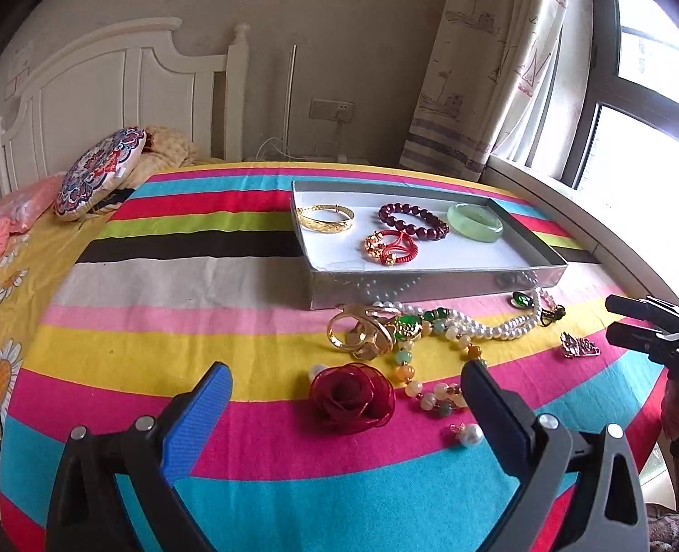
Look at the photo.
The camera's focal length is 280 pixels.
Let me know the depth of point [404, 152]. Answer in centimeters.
Somewhere near 89.6 cm.
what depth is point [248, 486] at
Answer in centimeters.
That's 9.6 cm.
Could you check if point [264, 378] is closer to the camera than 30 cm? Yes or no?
Yes.
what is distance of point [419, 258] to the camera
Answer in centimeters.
Estimated at 25.7 cm.
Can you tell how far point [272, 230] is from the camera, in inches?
Point [272, 230] sits about 10.5 in away.
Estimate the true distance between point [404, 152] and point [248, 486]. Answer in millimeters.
I get 998 mm.
